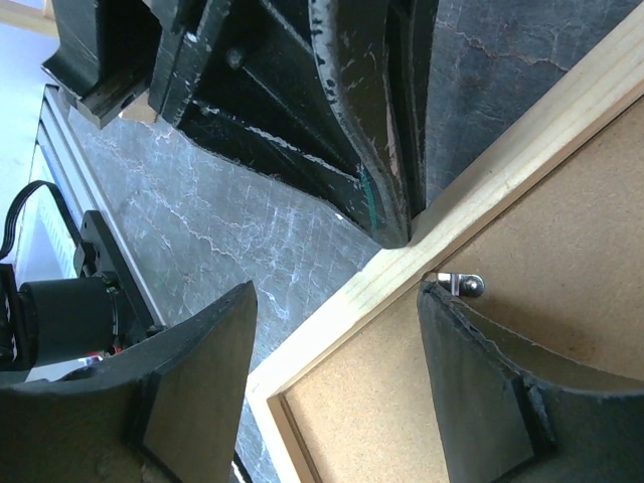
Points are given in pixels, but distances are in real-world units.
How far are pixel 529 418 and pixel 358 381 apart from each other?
0.393 feet

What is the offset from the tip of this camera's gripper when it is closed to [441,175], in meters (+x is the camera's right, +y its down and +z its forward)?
(0.039, -0.042, 0.010)

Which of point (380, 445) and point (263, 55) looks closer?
point (263, 55)

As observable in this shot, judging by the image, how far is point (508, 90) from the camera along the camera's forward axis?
141 millimetres

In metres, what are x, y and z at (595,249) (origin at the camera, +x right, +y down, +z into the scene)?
(0.075, 0.002, 0.115)

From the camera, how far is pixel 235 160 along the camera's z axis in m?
0.130

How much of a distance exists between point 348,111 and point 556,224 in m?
0.075

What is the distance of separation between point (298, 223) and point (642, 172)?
14.4 cm

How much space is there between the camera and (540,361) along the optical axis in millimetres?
78

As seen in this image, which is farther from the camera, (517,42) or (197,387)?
(517,42)

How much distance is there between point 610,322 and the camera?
113 millimetres

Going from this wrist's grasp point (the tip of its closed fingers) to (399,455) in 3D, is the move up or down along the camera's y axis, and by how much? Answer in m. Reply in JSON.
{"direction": "down", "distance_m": 0.064}

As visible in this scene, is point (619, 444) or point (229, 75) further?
point (229, 75)

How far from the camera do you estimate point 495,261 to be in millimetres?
135

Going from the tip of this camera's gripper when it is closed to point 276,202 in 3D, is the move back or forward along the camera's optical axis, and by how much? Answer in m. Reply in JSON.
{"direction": "forward", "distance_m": 0.078}

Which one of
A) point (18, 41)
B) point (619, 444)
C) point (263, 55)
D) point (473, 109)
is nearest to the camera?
point (619, 444)

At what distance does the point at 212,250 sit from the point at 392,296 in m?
0.147

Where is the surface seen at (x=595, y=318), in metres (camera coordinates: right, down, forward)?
(0.075, 0.021, 0.115)

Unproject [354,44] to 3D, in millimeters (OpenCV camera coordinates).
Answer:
(6, -34, 76)

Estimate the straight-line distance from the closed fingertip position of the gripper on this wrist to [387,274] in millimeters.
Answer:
20

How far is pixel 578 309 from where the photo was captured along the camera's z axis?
0.118 meters

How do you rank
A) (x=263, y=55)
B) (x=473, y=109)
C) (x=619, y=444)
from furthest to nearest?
1. (x=473, y=109)
2. (x=263, y=55)
3. (x=619, y=444)

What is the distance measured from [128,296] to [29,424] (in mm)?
312

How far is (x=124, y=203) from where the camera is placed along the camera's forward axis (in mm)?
365

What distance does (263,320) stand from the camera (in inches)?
9.32

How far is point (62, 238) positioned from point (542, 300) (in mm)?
482

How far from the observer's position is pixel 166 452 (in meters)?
0.074
